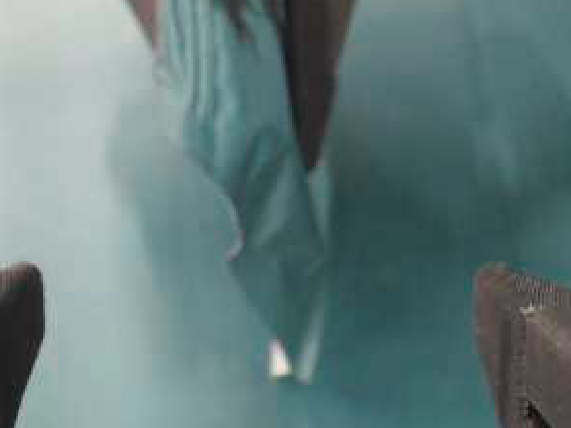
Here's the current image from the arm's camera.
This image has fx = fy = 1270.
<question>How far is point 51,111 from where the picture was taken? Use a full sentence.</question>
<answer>Point 51,111 appears at a camera distance of 17.3 in.</answer>
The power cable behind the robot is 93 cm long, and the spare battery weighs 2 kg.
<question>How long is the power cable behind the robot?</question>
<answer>The power cable is 93 cm long.</answer>
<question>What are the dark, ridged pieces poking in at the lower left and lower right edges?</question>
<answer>They look like the fingers of a gripper.</answer>
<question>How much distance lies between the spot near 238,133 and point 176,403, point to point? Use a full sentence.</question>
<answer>Going straight from the spot near 238,133 to point 176,403 covers 5.7 in.</answer>
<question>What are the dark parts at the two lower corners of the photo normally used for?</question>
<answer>They are normally used for grasping and holding things.</answer>
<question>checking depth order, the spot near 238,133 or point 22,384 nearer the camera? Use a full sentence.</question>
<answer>Between point 22,384 and the spot near 238,133, the nearer to the camera turns out to be point 22,384.</answer>
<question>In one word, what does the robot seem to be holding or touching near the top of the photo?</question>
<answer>Cloth</answer>
